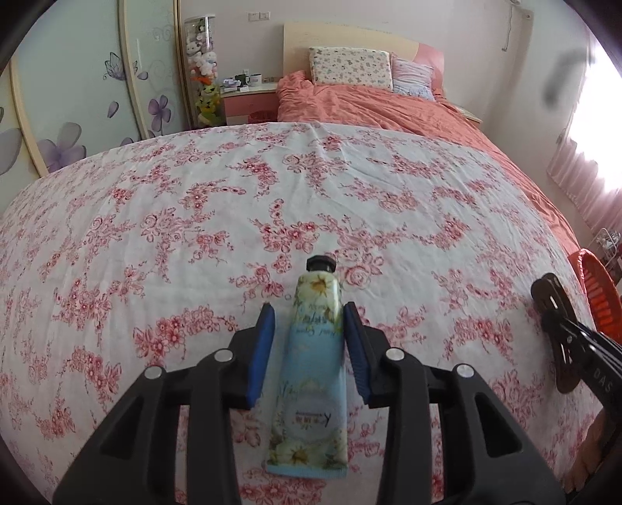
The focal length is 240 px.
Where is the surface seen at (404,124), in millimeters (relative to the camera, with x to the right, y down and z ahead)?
(500, -684, 1065)

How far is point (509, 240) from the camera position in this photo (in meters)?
0.182

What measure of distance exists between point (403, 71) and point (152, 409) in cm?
228.0

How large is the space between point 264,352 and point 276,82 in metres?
2.065

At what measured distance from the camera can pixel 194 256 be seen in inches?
5.95

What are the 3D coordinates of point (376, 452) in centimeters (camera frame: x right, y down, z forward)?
(3.3, 9.7, 8.3)

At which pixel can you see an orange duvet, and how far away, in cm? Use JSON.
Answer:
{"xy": [389, 101], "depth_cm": 131.6}

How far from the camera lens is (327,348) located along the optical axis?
0.093 m

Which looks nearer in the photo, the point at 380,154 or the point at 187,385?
the point at 187,385

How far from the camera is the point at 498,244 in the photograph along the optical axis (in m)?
0.177

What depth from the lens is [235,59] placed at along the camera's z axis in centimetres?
142.0

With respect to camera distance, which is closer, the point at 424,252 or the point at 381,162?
the point at 424,252

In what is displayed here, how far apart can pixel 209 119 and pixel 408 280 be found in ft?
6.923

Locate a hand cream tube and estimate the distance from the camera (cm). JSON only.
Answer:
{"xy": [313, 361], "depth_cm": 8.7}

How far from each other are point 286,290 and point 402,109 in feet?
5.219

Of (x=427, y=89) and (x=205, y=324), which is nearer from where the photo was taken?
(x=205, y=324)

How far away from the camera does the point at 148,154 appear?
0.827 ft

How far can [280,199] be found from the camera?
0.192 metres

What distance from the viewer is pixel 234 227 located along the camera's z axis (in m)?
0.170
